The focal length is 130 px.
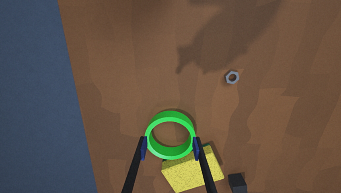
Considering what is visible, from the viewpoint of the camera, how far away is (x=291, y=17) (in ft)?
0.632

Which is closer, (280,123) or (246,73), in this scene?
(246,73)

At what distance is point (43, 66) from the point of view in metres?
0.885

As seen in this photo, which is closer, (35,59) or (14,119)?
(35,59)

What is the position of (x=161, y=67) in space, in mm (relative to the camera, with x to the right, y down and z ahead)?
(-15, -48, 222)

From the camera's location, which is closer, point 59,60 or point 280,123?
point 280,123

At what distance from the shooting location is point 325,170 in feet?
0.941

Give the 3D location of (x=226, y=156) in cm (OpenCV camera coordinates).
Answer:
(11.5, 12.5, 28.2)

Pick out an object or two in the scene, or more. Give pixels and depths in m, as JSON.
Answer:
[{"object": "nut", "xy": [233, 79], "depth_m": 0.221}, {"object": "cube", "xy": [237, 183], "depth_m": 0.277}, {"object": "sponge", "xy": [190, 170], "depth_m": 0.258}]

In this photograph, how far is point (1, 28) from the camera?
2.667ft

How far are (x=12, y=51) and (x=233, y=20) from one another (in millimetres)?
1291

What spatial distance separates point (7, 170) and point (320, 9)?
6.986 feet

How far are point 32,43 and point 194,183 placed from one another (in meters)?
1.181

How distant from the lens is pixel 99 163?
0.978ft

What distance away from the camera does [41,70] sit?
0.895 m

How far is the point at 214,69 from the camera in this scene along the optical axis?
221 mm

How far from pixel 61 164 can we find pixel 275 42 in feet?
5.350

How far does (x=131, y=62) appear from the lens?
0.221m
